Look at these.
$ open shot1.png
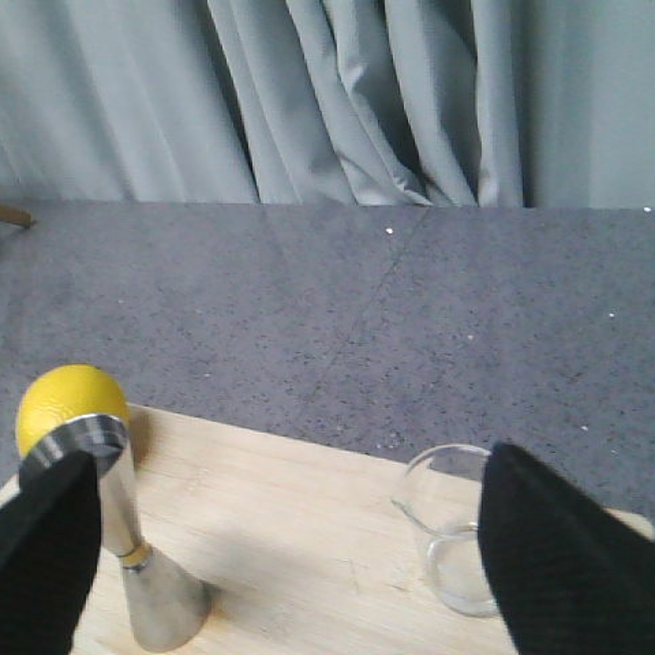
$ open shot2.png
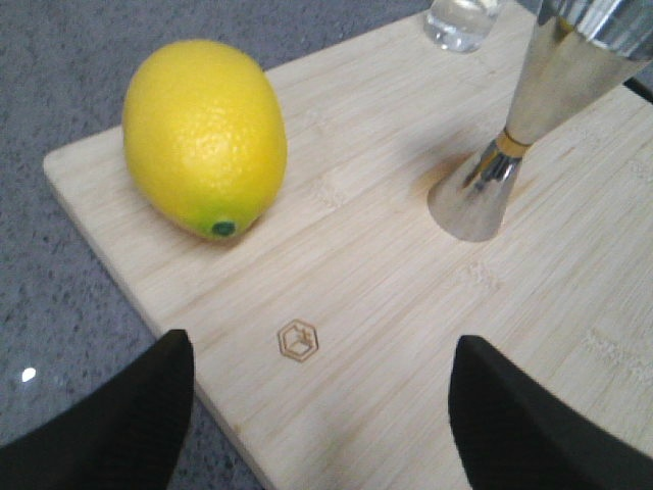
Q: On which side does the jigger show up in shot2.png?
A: right
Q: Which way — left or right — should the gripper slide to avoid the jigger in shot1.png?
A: right
